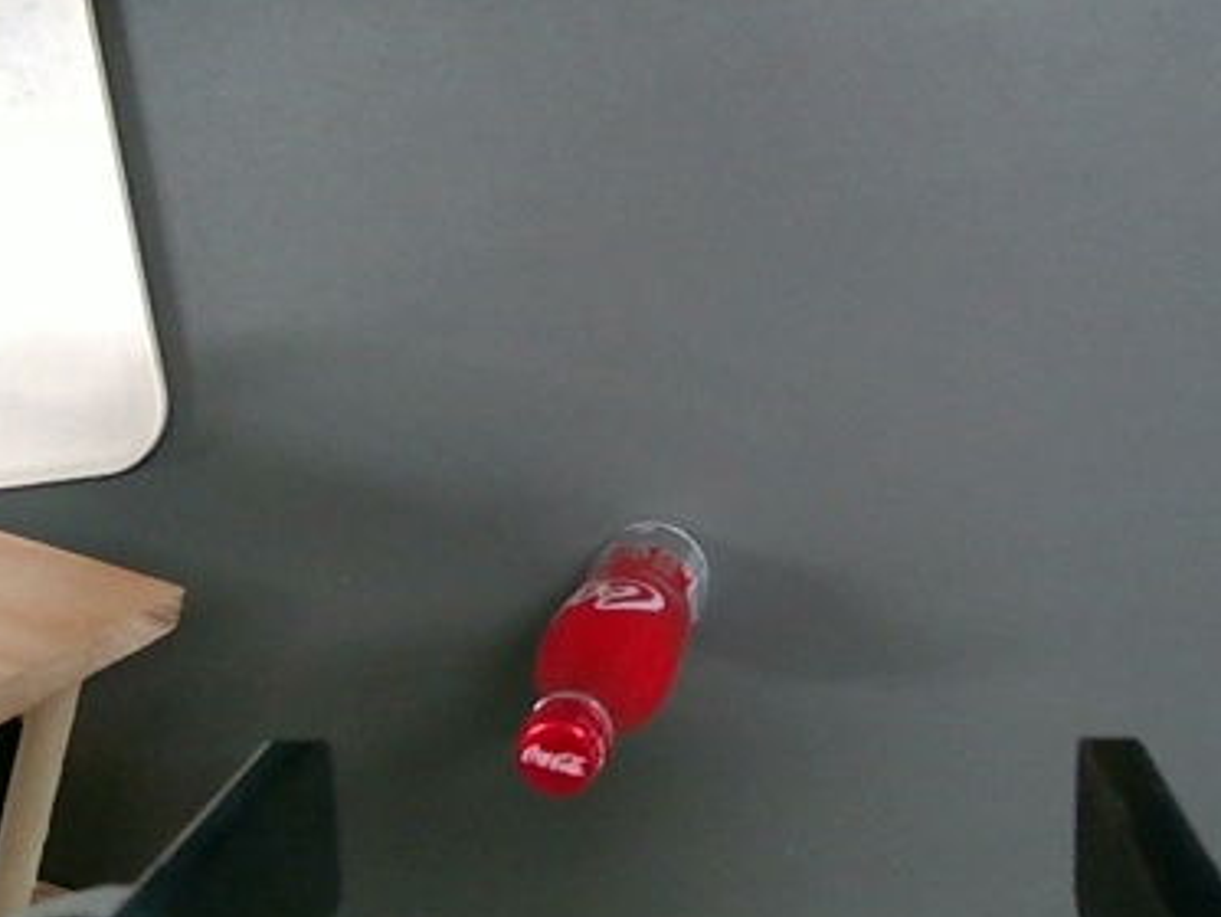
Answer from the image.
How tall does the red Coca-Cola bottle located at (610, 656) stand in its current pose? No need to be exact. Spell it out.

eighteen centimetres

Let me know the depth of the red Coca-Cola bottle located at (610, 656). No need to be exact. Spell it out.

forty-seven centimetres

